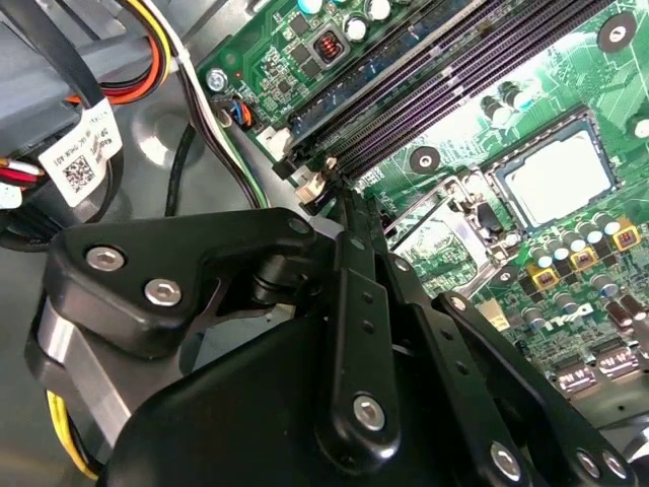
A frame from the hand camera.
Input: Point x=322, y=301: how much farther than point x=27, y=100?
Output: 0.021 m.
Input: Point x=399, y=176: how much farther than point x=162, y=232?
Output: 0.081 m.
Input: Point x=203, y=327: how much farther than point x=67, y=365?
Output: 0.024 m.
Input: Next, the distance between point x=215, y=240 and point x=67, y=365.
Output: 0.037 m.
